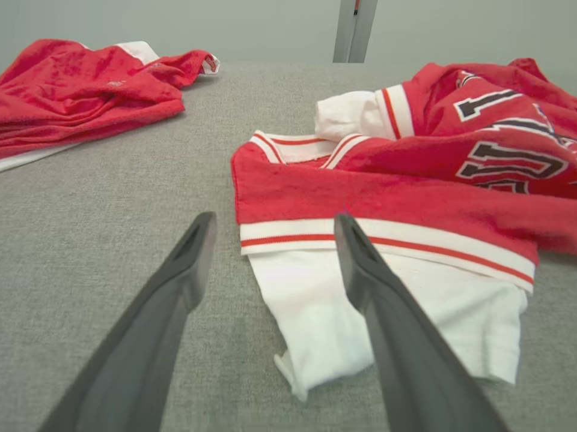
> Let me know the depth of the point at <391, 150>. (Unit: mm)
The camera is 168 millimeters from the point at <391, 150>.
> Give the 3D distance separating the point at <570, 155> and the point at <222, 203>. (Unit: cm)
Around 20.3 centimeters.
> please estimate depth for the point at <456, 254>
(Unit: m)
Estimated at 0.160 meters.
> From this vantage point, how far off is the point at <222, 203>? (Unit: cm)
Maybe 19.2 centimeters.
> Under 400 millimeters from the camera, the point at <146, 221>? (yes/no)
yes
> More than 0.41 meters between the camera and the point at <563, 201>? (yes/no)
no
